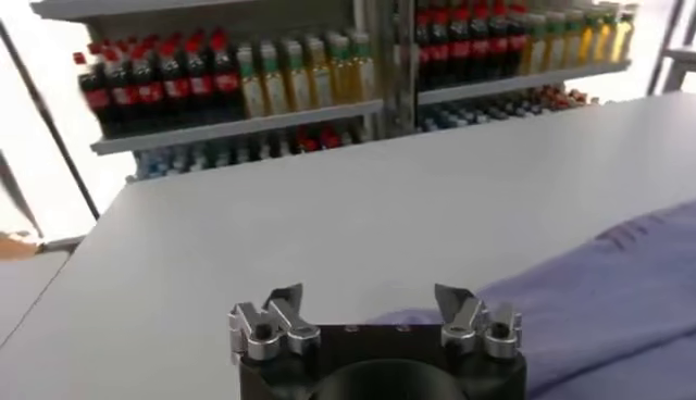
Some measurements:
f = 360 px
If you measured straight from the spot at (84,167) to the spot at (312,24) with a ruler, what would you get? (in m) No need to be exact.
1.16 meters.
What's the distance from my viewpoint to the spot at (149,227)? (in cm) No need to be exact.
49 centimeters.
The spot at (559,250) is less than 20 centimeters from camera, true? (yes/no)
No.
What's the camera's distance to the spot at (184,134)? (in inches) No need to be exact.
43 inches.
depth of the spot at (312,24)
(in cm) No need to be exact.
133 centimeters.
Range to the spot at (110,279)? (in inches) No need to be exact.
16 inches.
